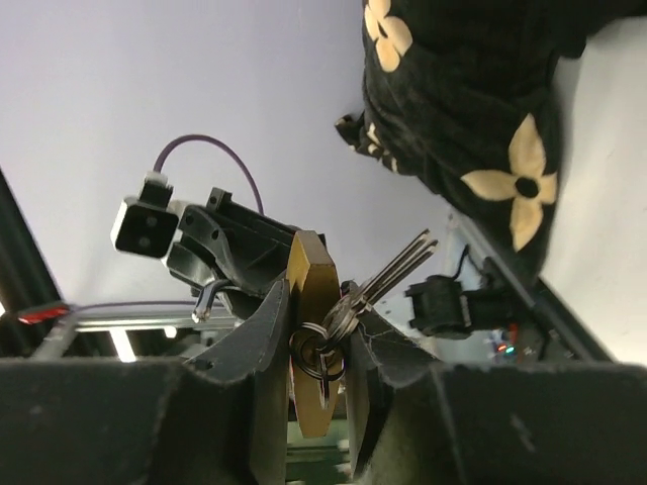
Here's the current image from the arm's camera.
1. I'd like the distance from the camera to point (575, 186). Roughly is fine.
That's 43 centimetres.
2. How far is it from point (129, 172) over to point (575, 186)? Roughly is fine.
Roughly 77 centimetres in a straight line.
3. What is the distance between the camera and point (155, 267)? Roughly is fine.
The depth is 92 centimetres.
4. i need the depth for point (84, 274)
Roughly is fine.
92 centimetres.
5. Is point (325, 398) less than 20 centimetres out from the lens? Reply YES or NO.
YES
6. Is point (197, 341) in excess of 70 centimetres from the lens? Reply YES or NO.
YES
